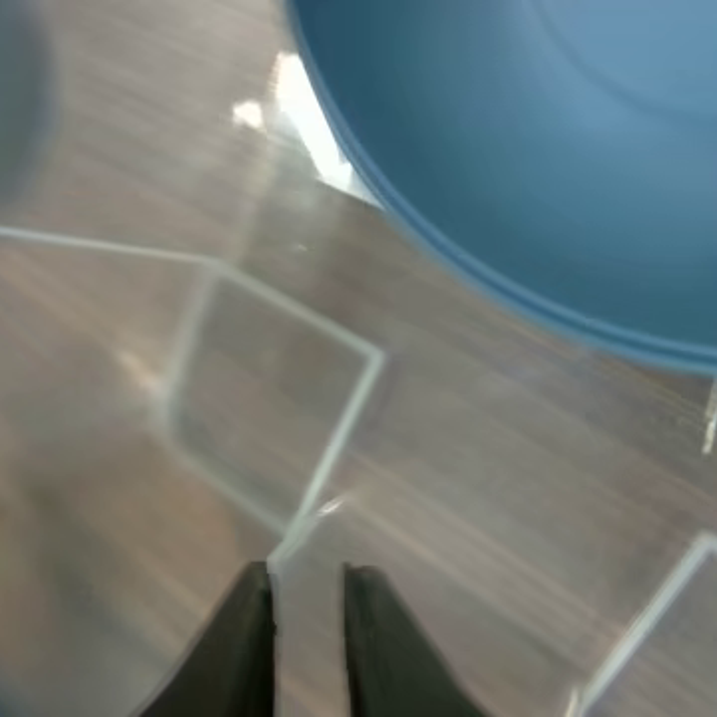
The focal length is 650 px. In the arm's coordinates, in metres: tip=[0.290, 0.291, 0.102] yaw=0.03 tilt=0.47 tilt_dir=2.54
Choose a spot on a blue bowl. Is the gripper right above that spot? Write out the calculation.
Blue bowl: at (674, 166)
Going straight down, the gripper lands at: (471, 413)
Error right in the image ≈ 0.051 m
Error up in the image ≈ 0.072 m
Image right, in the arm's axes = (cos(yaw), sin(yaw)) = (cos(0.03), sin(0.03)) = (1.000, 0.030)
Image up, in the arm's axes = (-sin(yaw), cos(yaw)) = (-0.030, 1.000)
Move = error right × image right + error up × image up = 0.051 × (1.000, 0.030) + 0.072 × (-0.030, 1.000) = (0.049, 0.074) m
New position = tip + move = (0.290, 0.291) + (0.049, 0.074) = (0.339, 0.365) m
Distance to move = √(0.049² + 0.074²) = 0.089 m
Lined up (within 0.02 m)? 0.089 ≥ 0.02, so no
